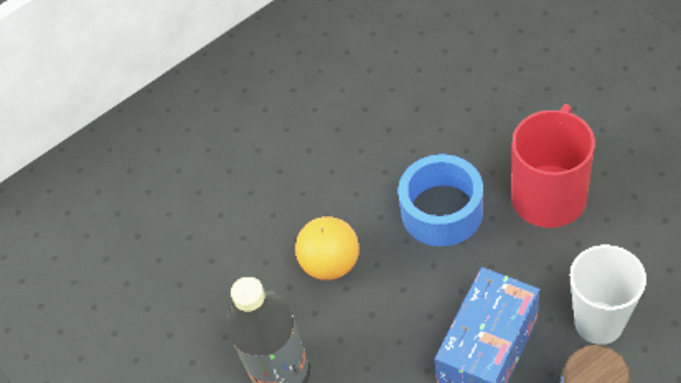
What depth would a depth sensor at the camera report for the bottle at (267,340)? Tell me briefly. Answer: Depth: 38.8 inches.
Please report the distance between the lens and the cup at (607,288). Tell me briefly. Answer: 42.6 inches, roughly.
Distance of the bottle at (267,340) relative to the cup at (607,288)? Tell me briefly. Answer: They're about 14.8 inches apart.
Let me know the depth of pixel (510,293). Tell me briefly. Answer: Somewhere near 41.4 inches.
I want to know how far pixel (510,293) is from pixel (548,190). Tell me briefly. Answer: 5.3 inches or so.
